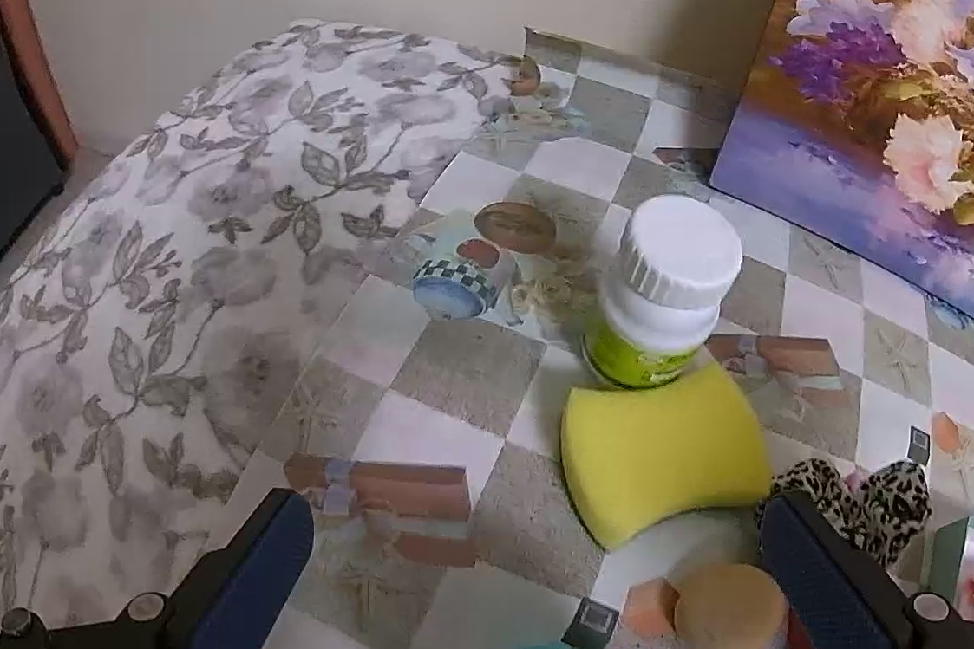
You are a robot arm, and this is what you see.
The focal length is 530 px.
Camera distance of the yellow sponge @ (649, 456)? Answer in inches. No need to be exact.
9 inches, roughly.
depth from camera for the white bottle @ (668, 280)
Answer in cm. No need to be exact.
20 centimeters, roughly.
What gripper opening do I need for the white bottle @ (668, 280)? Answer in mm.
52 millimeters, roughly.
